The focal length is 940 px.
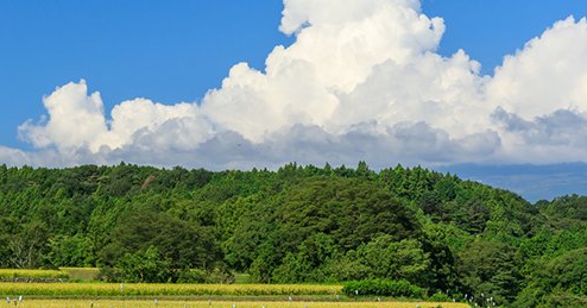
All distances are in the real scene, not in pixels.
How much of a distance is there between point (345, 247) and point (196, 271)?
51.0ft

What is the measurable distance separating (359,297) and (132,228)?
27.0 meters

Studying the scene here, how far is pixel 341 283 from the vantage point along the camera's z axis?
6781 centimetres

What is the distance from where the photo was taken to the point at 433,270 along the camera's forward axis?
252ft

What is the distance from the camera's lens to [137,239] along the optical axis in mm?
77598

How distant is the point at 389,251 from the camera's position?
70.6 metres

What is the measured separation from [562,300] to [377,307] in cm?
3797

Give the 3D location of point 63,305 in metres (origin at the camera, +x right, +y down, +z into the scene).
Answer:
(-8.45, 5.57, 34.24)

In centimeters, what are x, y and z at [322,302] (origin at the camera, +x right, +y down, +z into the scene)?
(151, 773, 4821)

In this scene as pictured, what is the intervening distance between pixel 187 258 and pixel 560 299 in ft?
102

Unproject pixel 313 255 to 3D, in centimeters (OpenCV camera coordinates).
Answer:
(162, 839, 7703)

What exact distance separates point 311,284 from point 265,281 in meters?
14.0

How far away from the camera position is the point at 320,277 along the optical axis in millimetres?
73006

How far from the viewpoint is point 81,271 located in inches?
2933

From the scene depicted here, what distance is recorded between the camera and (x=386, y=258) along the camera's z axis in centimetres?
6993

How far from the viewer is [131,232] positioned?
7795 centimetres

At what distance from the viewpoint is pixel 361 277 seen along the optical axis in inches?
2775
